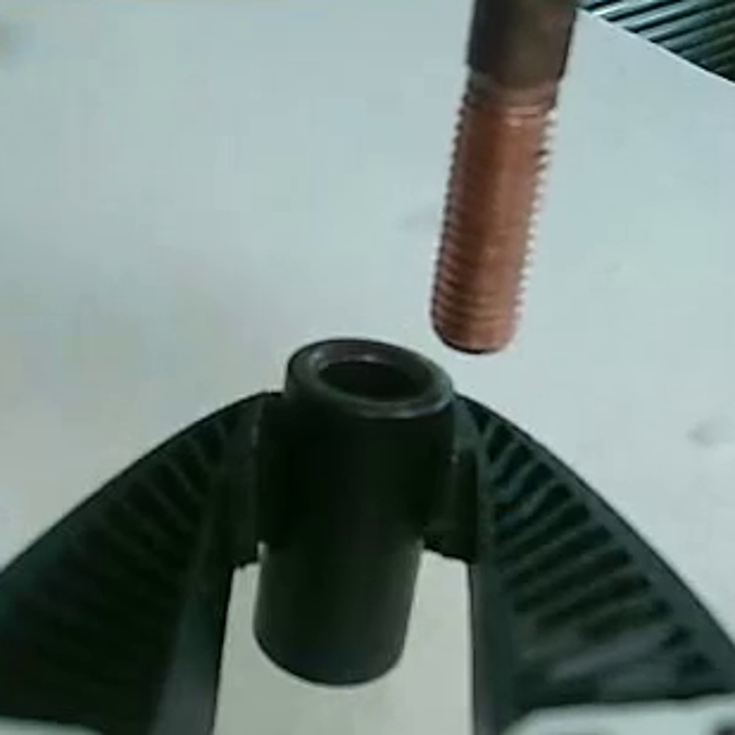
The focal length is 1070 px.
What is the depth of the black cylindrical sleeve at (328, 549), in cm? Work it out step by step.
Actual size ~ 4.2 cm
Edge pixels: (290, 673), (392, 346)
Size in the image = sqrt((392 - 290)**2 + (673 - 346)**2) = 343 px
Depth = focal length * actual size / size in the image = 1070 * 4.2 / 343 = 13.1 cm
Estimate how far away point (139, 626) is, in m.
0.09
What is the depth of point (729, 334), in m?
0.37
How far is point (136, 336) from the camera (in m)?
0.34
